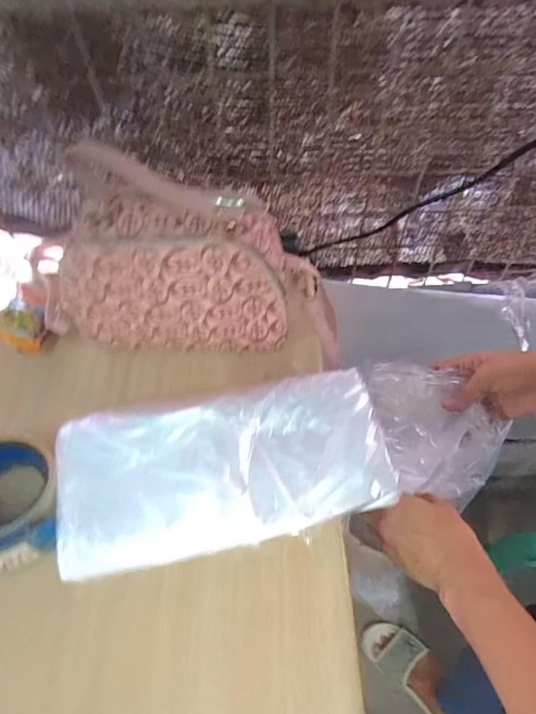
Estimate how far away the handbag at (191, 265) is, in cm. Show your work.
Endpoints: (47, 310), (334, 310)
Physical size ≈ 27.1 cm
Size in the image = 334 − 47 = 287 px
Focal length ≈ 450 px
Depth = focal length × physical size ÷ size in the image = 450 × 27.1 ÷ 287 = 42.5 cm
